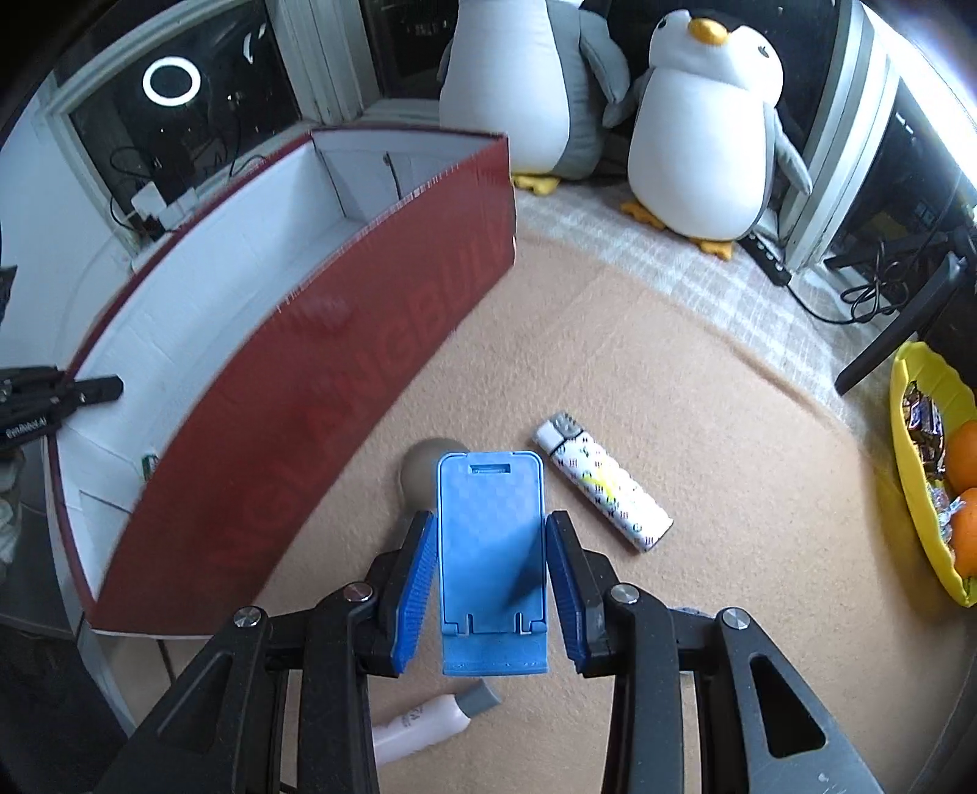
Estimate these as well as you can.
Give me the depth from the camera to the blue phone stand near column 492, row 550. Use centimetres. 11.3
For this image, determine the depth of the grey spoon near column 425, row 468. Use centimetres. 18.5
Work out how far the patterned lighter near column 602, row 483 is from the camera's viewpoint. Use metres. 0.174
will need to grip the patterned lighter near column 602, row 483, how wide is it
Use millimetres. 23
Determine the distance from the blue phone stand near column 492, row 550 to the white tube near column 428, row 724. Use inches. 3.8
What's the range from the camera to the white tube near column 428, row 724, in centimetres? 12.5
